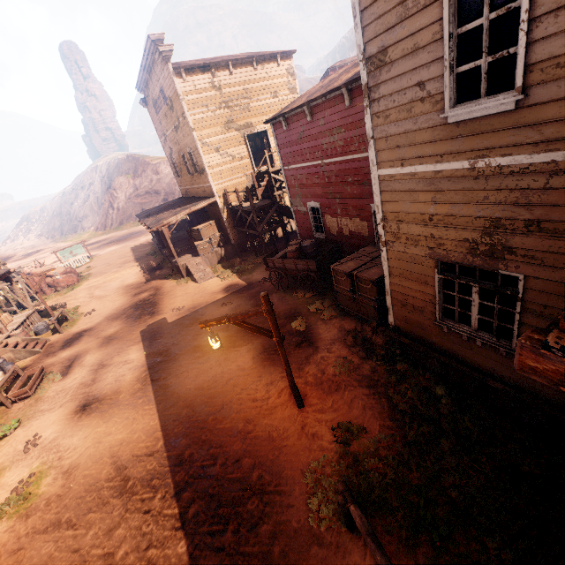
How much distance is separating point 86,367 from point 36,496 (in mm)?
5546

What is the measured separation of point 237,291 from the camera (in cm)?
1462

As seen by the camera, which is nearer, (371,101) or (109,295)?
(371,101)

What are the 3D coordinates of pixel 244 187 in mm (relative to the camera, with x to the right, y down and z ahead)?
(-2585, -6388, 19016)

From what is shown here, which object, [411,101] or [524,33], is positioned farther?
[411,101]

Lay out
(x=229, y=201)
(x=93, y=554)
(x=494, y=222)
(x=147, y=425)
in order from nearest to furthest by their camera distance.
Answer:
(x=494, y=222), (x=93, y=554), (x=147, y=425), (x=229, y=201)

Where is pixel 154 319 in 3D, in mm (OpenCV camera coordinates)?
(-6508, 1856, 14312)

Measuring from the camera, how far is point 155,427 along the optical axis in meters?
7.95

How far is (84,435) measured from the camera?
8398mm

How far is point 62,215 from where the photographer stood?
224ft

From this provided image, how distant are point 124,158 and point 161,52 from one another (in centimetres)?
5843

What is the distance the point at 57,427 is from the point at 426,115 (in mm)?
12749

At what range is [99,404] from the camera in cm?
948

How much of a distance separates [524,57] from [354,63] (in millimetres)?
8726

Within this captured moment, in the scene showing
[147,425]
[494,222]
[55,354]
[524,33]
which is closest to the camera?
[524,33]

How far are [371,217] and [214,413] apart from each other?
27.4 feet

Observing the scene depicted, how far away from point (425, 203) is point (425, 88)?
1.78 m

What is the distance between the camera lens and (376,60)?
15.6 feet

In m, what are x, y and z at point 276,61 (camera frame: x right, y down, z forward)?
(-0.37, -14.10, 18.02)

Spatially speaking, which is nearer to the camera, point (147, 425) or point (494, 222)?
point (494, 222)

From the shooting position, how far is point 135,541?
5.52 meters

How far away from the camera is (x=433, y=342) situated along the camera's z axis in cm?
644

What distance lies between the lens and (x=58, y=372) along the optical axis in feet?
38.9
